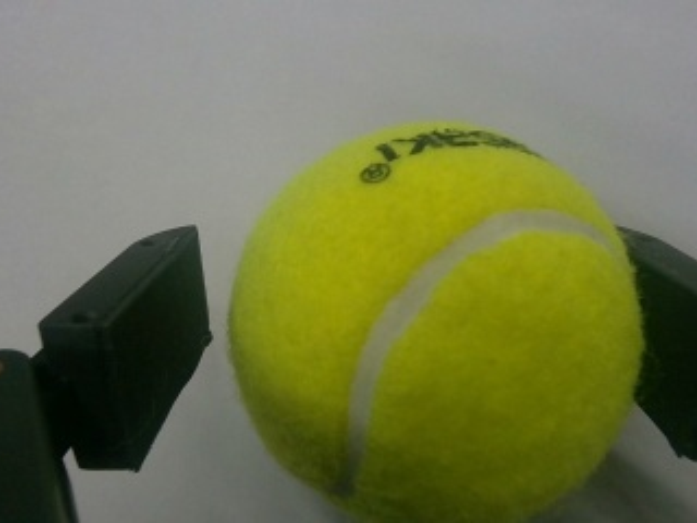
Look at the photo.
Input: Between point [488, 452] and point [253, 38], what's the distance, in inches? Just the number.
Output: 6.0
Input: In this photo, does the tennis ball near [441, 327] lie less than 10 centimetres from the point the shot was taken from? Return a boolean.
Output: True
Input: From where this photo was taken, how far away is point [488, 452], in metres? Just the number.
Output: 0.062
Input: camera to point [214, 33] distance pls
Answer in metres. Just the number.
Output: 0.168
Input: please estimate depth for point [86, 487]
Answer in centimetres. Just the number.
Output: 11.4
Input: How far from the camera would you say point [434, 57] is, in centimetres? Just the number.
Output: 14.6
